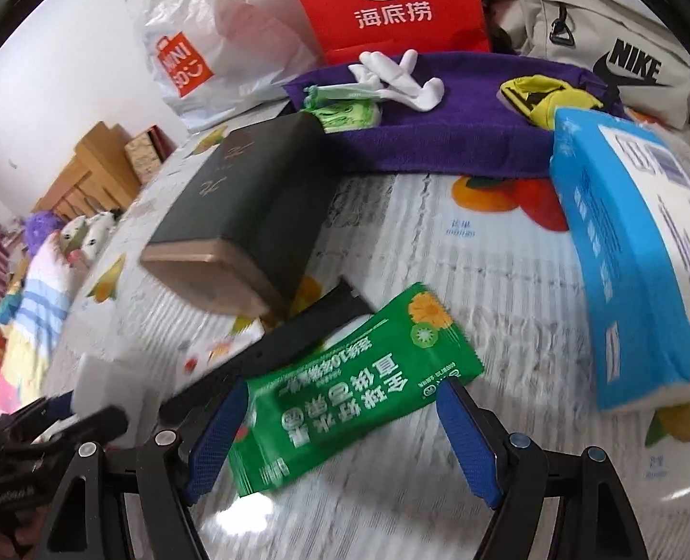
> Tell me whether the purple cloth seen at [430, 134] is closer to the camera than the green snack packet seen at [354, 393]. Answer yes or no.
no
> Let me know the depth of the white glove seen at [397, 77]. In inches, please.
9.4 inches or so.
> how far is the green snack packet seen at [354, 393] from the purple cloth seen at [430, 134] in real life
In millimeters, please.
Roughly 156 millimeters.
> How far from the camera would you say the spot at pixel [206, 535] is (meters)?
0.098 meters from the camera.
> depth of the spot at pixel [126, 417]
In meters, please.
Roughly 0.122 meters.
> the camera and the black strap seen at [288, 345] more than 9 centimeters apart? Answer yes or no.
yes
